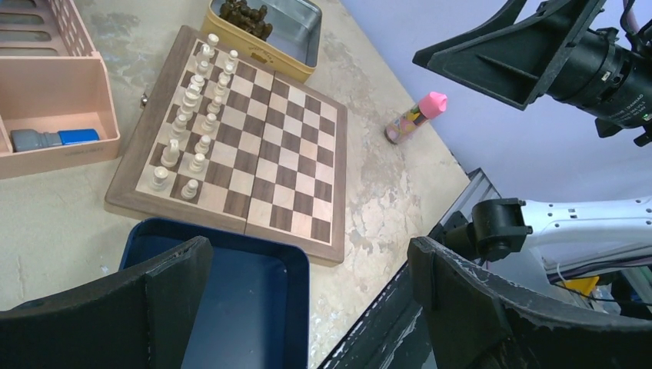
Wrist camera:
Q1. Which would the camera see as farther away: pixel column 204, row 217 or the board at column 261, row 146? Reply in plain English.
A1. The board at column 261, row 146 is the farther one.

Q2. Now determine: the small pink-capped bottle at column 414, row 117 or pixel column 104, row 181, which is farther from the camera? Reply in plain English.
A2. The small pink-capped bottle at column 414, row 117 is the more distant one.

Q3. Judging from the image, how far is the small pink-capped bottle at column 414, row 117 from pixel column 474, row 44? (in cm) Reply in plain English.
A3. Around 36.8 cm, point to point.

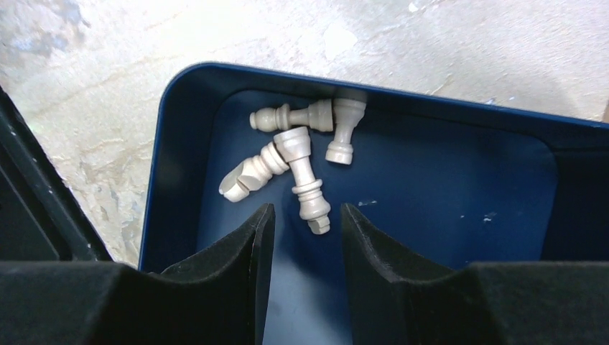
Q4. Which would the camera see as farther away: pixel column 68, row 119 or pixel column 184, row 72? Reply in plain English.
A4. Pixel column 68, row 119 is the farther one.

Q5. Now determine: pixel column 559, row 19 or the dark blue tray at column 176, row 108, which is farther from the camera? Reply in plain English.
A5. Pixel column 559, row 19 is the more distant one.

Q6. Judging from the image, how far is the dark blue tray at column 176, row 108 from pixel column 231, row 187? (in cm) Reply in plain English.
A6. Around 5.1 cm, point to point.

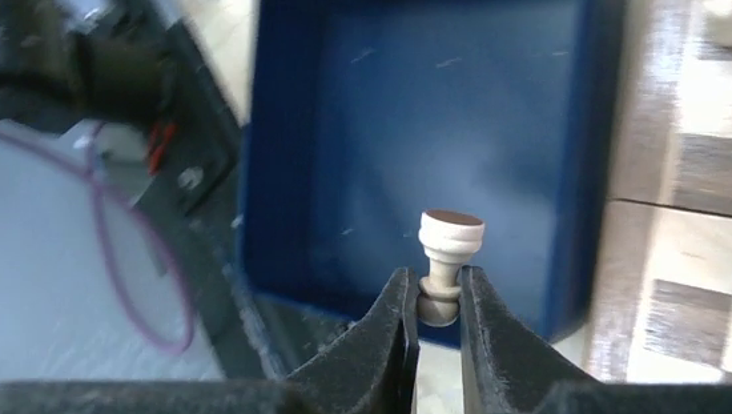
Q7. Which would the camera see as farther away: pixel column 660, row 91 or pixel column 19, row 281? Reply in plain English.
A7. Pixel column 19, row 281 is the farther one.

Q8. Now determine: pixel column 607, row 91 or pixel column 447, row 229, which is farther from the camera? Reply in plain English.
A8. Pixel column 607, row 91 is the more distant one.

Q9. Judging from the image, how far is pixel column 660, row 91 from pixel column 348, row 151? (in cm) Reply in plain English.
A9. Around 18.5 cm, point to point.

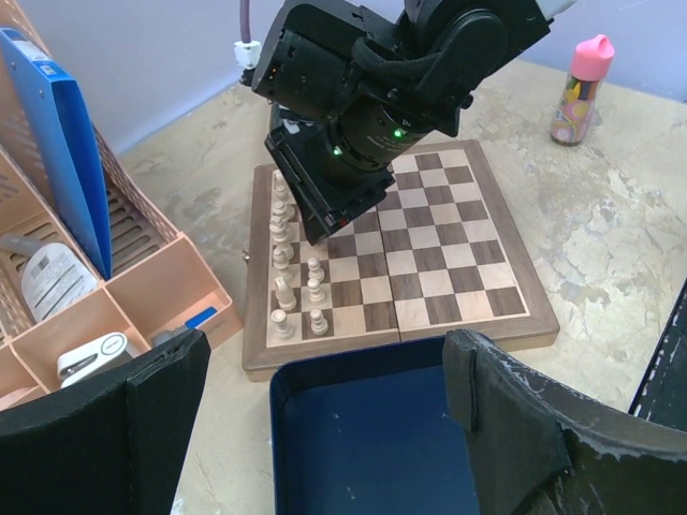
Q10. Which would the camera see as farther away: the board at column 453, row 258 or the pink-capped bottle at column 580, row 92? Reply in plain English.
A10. The pink-capped bottle is the farther one.

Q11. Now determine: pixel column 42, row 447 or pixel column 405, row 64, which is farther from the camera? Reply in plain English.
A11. Pixel column 405, row 64 is the more distant one.

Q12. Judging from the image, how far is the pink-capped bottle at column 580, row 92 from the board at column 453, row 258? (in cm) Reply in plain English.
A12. Around 27.7 cm, point to point.

